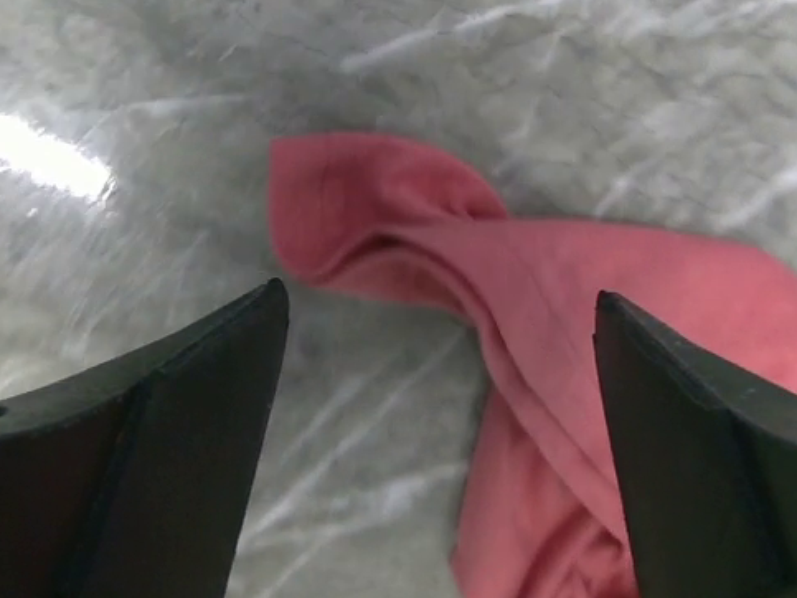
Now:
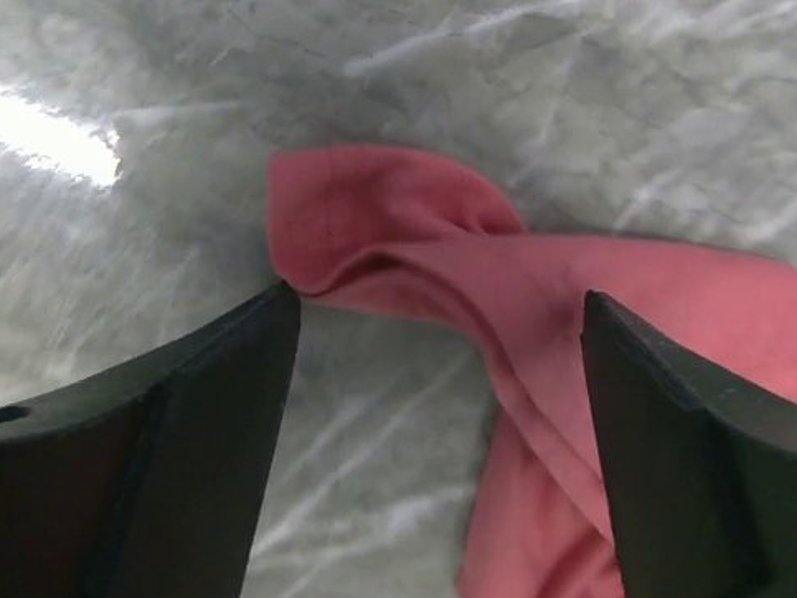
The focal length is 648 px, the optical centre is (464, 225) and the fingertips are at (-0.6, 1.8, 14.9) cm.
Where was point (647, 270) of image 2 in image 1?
[627, 253]
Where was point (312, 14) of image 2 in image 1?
[313, 13]
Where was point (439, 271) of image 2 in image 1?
[431, 252]
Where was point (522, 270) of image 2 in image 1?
[512, 252]
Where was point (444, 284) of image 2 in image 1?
[436, 265]
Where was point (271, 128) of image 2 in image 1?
[274, 119]
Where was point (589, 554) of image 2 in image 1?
[577, 530]
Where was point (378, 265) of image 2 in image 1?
[374, 246]
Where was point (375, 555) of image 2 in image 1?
[372, 533]
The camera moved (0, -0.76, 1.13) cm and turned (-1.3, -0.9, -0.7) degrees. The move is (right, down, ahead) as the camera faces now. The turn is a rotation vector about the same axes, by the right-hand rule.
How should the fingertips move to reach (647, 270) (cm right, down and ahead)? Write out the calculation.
Same point in image 1: (627, 253)
Lens distortion: small
With the camera's turn undone = (627, 253) rotated by (1.3, 0.9, 0.7) degrees = (637, 240)
Disparity in y = 240 − 270 = -30 px
Pixels from centre = 240 − 225 = 15 px
Depth = (focal length × move down − pixels from centre × move ahead) ÷ disparity = (648 × (-0.76) − 15 × 1.13) ÷ (-30) = (-492.48 − 16.95) ÷ (-30) = -509.43 ÷ (-30) = 17.0 cm
Right of the camera = (x − centre x) × depth ÷ focal length = (647 − 464) × 17.0 ÷ 648 = 4.8 cm
Down from the camera = (y − centre y) × depth ÷ focal length = (270 − 225) × 17.0 ÷ 648 = 1.2 cm
From the fingertips = (right, down, depth) − fingertips = (4.8, 1.2, 17.0) − (-0.6, 1.8, 14.9) = (5.4, -0.6, 2.1) cm
If I closed now, would that point be between the fingertips? no
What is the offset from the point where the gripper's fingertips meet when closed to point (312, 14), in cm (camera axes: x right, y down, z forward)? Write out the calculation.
Same point in image 1: (313, 13)
Lens distortion: small
With the camera's turn undone = (313, 13) rotated by (1.3, 0.9, 0.7) degrees = (325, -4)
Disparity in y = -4 − 14 = -18 px
Pixels from centre = -4 − 225 = -229 px
Depth = (focal length × move down − pixels from centre × move ahead) ÷ disparity = (648 × (-0.76) − (-229) × 1.13) ÷ (-18) = (-492.48 − (-258.77)) ÷ (-18) = -233.71 ÷ (-18) = 13.0 cm
Right of the camera = (x − centre x) × depth ÷ focal length = (312 − 464) × 13.0 ÷ 648 = -3.0 cm
Down from the camera = (y − centre y) × depth ÷ focal length = (14 − 225) × 13.0 ÷ 648 = -4.2 cm
From the fingertips = (right, down, depth) − fingertips = (-3.0, -4.2, 13.0) − (-0.6, 1.8, 14.9) = (-2.4, -6.0, -1.9) cm
If I closed now, would that point be between the fingertips? no
